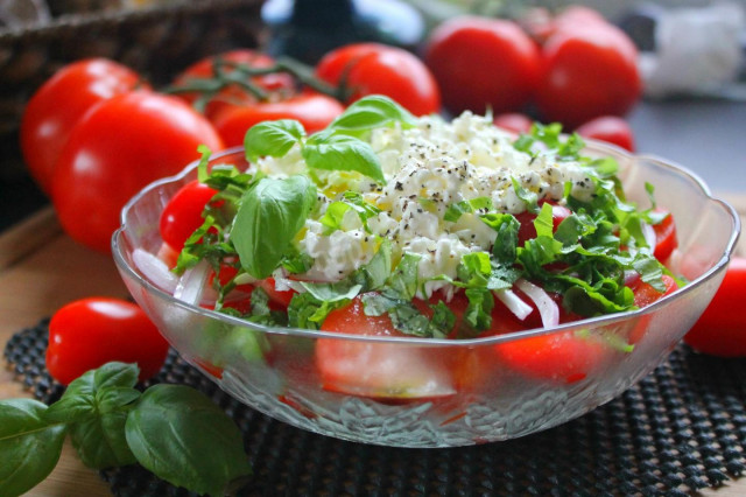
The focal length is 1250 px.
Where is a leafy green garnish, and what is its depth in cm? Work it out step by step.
Location: (271, 222)
Endpoints: (244, 267), (298, 175)
Size in pixels = √((298 − 244)² + (267 − 175)²) = 107 px
Actual size ≈ 3.7 cm
Depth = focal length × actual size / size in pixels = 1250 × 3.7 / 107 = 43.2 cm
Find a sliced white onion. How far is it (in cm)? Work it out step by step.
Location: (541, 302)
Endpoints: (521, 279), (558, 323)
Size in pixels = √((558 − 521)² + (323 − 279)²) = 57 px
Actual size ≈ 2.0 cm
Depth = focal length × actual size / size in pixels = 1250 × 2.0 / 57 = 43.9 cm
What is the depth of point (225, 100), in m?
0.731
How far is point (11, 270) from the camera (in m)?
0.620
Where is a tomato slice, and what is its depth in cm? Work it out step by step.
Location: (379, 361)
Endpoints: (319, 338), (456, 389)
Size in pixels = √((456 − 319)² + (389 − 338)²) = 146 px
Actual size ≈ 4.7 cm
Depth = focal length × actual size / size in pixels = 1250 × 4.7 / 146 = 40.2 cm
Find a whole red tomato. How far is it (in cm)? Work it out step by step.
Location: (122, 159)
Endpoints: (58, 217), (184, 103)
Size in pixels = √((184 − 58)² + (217 − 103)²) = 170 px
Actual size ≈ 8.5 cm
Depth = focal length × actual size / size in pixels = 1250 × 8.5 / 170 = 62.5 cm
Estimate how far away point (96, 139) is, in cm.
62.4
